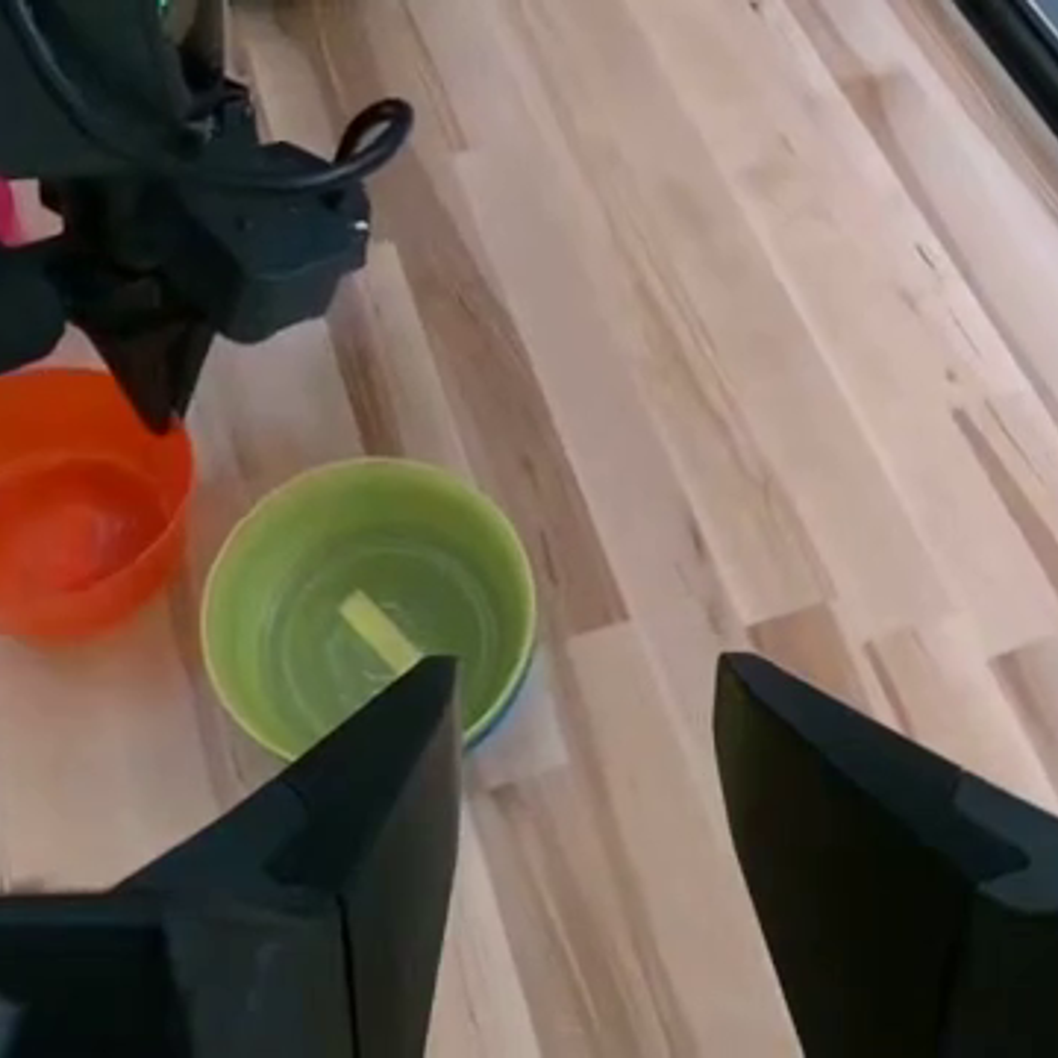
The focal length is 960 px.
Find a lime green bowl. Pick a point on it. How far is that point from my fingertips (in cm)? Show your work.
Where the fingertips would meet: pixel (601, 696), depth ≈ 10.9 cm
Lime green bowl: pixel (368, 574), depth ≈ 39.4 cm
Forward = object depth - fingertip depth = 39.4 - 10.9 = 28.5 cm
Right of the fingertips ≈ -6.8 cm
Down from the fingertips ≈ -0.2 cm
Total distance = √(forward² + right² + down²) = √(28.5² + (-6.8)² + (-0.2)²) = 29.3 cm
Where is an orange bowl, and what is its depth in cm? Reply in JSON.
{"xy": [30, 483], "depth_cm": 43.5}
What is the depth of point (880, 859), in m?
0.069
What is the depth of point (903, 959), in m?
0.066
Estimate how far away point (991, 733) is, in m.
0.385
